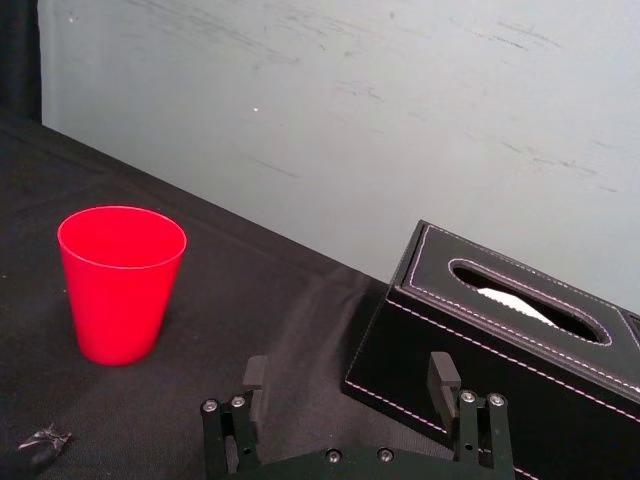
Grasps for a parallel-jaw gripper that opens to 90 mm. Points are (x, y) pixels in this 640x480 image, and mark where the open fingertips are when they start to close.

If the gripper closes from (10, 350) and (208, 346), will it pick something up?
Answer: No

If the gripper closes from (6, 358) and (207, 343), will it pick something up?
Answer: No

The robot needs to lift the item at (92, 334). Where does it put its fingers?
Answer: [[35, 275], [197, 280]]

